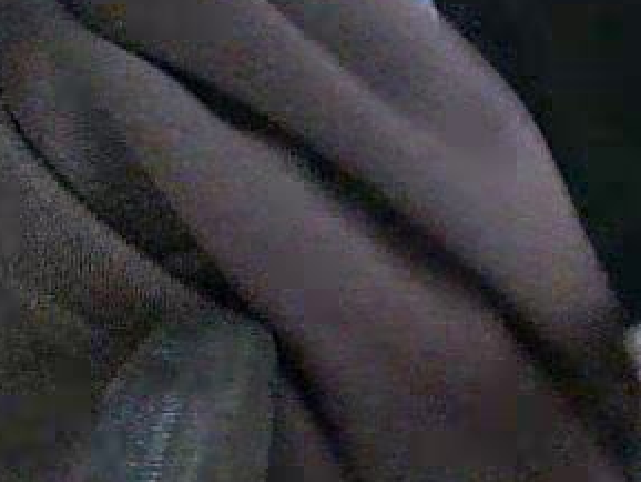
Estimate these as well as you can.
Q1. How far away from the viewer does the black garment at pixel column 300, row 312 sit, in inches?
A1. 4.1 inches

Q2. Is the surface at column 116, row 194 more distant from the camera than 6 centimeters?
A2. yep

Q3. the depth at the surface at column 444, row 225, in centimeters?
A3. 10.9 centimeters

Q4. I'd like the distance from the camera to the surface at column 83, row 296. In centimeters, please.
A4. 11.6 centimeters

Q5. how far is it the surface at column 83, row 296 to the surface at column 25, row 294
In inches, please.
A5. 0.4 inches

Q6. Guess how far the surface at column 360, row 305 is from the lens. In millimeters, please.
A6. 107 millimeters

